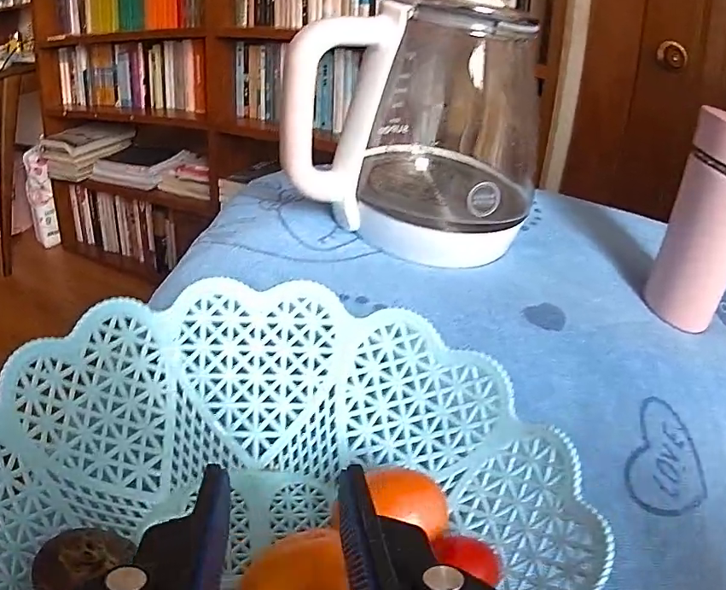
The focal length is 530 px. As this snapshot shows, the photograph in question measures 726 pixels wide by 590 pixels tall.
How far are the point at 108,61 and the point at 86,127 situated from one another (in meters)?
0.331

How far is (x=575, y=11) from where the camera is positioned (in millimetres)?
1013

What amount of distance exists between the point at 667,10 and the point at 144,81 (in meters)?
1.430

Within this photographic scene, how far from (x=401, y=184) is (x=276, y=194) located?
13.0 cm

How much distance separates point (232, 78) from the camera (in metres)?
1.276

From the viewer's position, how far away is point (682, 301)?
0.344m

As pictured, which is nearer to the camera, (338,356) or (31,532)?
(31,532)

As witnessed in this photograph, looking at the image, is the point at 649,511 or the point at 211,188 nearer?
the point at 649,511

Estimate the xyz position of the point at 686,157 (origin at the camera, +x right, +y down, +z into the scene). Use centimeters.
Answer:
(76.6, -33.4, 103.3)

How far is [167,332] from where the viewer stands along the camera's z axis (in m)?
0.198

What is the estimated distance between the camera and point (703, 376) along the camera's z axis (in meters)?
0.303

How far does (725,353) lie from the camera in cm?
33.2

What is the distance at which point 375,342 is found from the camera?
8.52 inches

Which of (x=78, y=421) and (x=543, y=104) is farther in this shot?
(x=543, y=104)

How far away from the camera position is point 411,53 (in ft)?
1.037

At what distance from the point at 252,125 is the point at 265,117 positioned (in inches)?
1.86

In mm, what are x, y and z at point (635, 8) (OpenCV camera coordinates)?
(636, -648, 940)

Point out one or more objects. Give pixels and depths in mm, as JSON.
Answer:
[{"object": "dark wrinkled fruit", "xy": [81, 563], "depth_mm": 123}, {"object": "pale blue lattice basket", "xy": [132, 388], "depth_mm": 187}]
